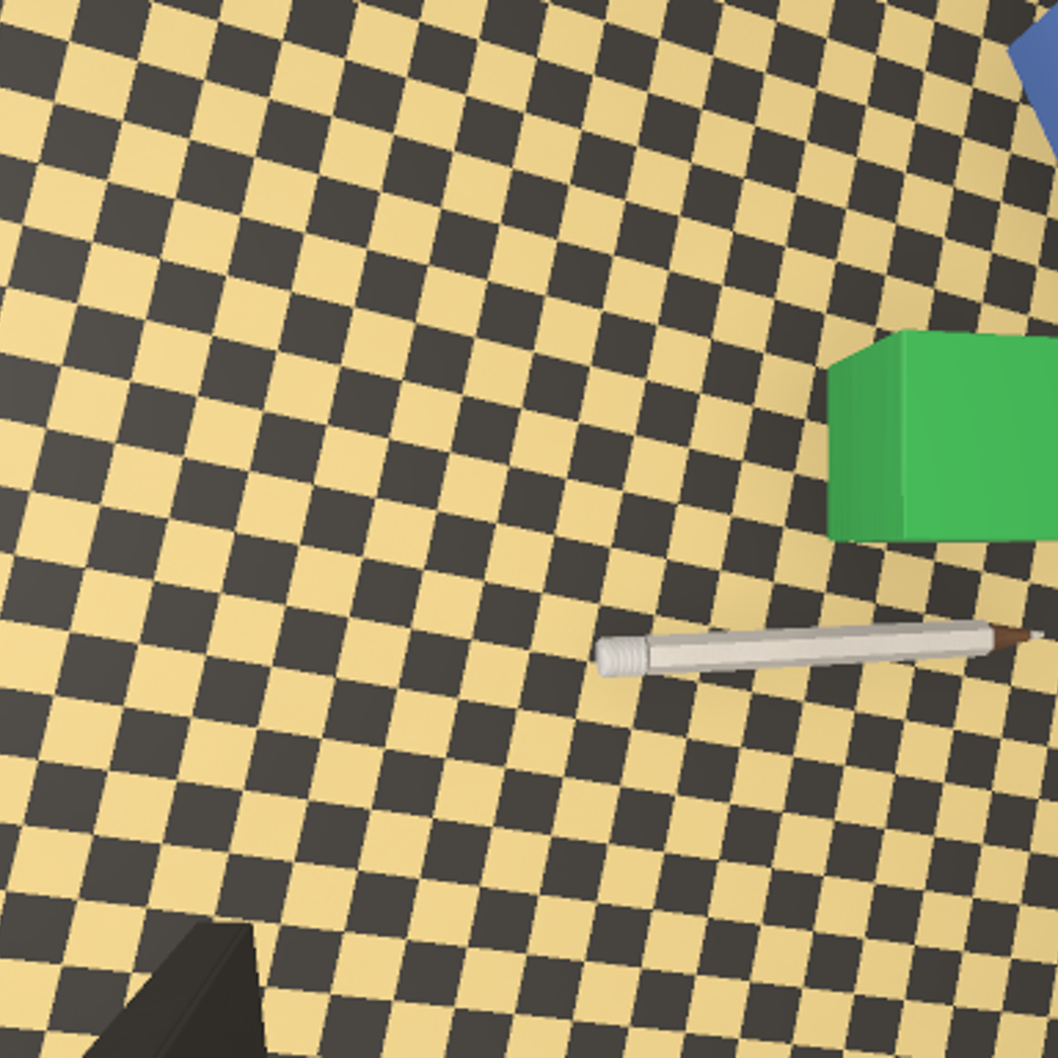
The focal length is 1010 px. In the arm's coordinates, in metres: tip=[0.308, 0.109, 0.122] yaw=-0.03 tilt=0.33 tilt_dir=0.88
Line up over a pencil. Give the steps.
Pencil: at (803, 646)
Where the gripper would land: (558, 768)
Gap right in the image ≈ 0.059 m
Gap up in the image ≈ 0.029 m
Image right, in the arm's axes = (cos(yaw), sin(yaw)) = (cos(-0.03), sin(-0.03)) = (1.000, -0.030)
Image up, in the arm's axes = (-sin(yaw), cos(yaw)) = (0.030, 1.000)
Move = gap right × image right + gap up × image up = 0.059 × (1.000, -0.030) + 0.029 × (0.030, 1.000) = (0.060, 0.027) m
New position = tip + move = (0.308, 0.109) + (0.060, 0.027) = (0.368, 0.136) m
Distance to move = √(0.060² + 0.027²) = 0.066 m
Lined up before the move (within 0.02 m)? 0.066 ≥ 0.02, so no
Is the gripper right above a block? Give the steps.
Block: at (960, 439)
Where the gripper would land: (558, 768)
Gap right in the image ≈ 0.083 m
Gap up in the image ≈ 0.078 m
Image right, in the arm's axes = (cos(yaw), sin(yaw)) = (cos(-0.03), sin(-0.03)) = (1.000, -0.030)
Image up, in the arm's axes = (-sin(yaw), cos(yaw)) = (0.030, 1.000)
Move = gap right × image right + gap up × image up = 0.083 × (1.000, -0.030) + 0.078 × (0.030, 1.000) = (0.085, 0.076) m
New position = tip + move = (0.308, 0.109) + (0.085, 0.076) = (0.393, 0.185) m
Distance to move = √(0.085² + 0.076²) = 0.114 m
Lined up (within 0.02 m)? 0.114 ≥ 0.02, so no
